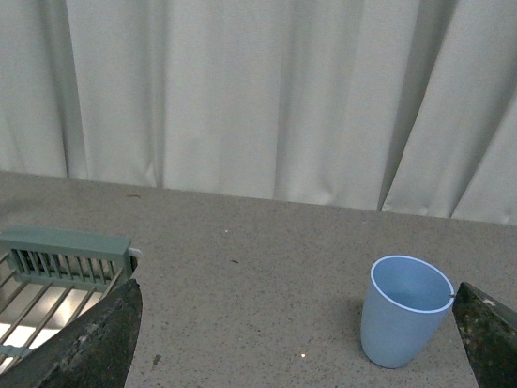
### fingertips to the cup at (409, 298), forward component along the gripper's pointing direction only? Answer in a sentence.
That'd be 23.3 centimeters.

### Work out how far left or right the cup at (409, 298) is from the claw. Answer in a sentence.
My estimate is 15.3 centimeters right.

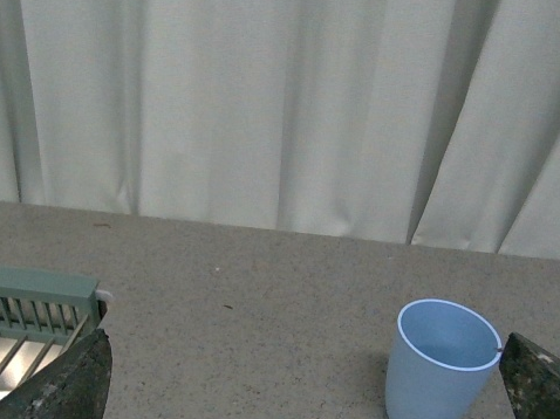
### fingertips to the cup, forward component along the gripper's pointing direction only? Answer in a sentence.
That'd be 23.5 centimeters.

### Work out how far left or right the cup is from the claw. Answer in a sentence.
My estimate is 15.4 centimeters right.

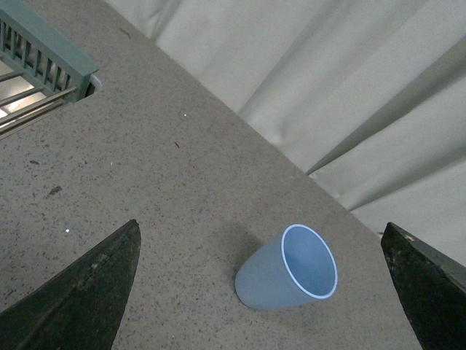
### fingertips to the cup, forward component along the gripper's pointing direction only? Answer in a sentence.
That'd be 11.6 centimeters.

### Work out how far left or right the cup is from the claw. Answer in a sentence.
My estimate is 4.6 centimeters right.

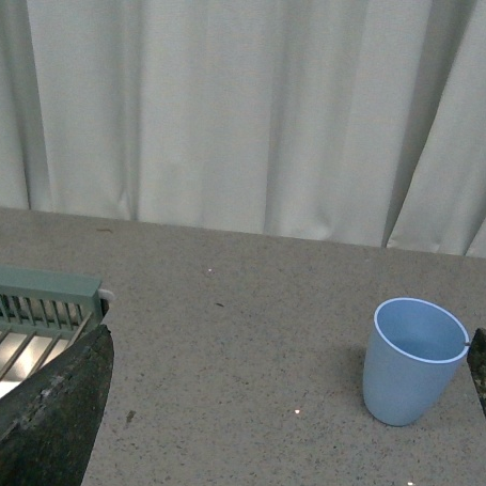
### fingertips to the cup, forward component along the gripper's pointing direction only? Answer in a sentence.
That'd be 23.3 centimeters.

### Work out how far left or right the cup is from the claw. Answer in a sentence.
My estimate is 15.3 centimeters right.

